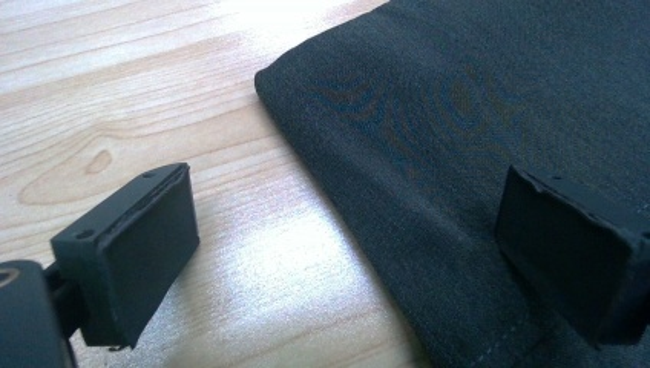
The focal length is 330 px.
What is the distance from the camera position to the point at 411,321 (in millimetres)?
84

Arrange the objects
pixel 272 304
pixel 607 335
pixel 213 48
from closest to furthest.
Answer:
pixel 607 335
pixel 272 304
pixel 213 48

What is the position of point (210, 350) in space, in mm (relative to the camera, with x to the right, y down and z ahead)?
(-29, 43, 86)

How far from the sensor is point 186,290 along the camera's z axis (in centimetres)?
9.1

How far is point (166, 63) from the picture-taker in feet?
0.408

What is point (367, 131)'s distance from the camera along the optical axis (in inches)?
4.25

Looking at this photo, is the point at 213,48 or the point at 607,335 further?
the point at 213,48

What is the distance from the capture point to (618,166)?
9.7 cm

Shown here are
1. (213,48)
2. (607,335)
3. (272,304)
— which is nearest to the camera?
(607,335)

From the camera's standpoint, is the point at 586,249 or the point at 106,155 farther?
the point at 106,155

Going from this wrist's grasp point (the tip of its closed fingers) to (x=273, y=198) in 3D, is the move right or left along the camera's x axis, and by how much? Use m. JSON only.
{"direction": "left", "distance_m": 0.026}

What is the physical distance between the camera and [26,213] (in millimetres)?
99

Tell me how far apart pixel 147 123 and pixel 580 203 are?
124mm

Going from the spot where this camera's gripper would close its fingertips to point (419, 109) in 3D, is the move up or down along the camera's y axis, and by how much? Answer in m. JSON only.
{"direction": "up", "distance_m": 0.030}

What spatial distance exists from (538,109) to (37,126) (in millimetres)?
172

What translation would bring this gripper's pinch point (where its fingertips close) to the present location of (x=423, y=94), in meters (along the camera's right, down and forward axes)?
(0.024, -0.037, 0.002)

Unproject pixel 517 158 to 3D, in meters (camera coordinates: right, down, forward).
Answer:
(0.057, -0.007, 0.098)

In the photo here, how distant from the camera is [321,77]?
0.381 ft

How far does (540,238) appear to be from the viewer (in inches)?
2.92

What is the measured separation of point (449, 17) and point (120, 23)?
131mm

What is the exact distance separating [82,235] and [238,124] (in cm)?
6.4

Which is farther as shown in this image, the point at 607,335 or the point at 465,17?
the point at 465,17

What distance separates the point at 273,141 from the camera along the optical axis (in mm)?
112

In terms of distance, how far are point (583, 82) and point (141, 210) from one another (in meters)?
0.148

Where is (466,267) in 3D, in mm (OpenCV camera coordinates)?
(36, 21, 84)

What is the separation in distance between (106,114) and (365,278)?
0.103 meters

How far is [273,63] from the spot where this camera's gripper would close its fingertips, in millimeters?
58
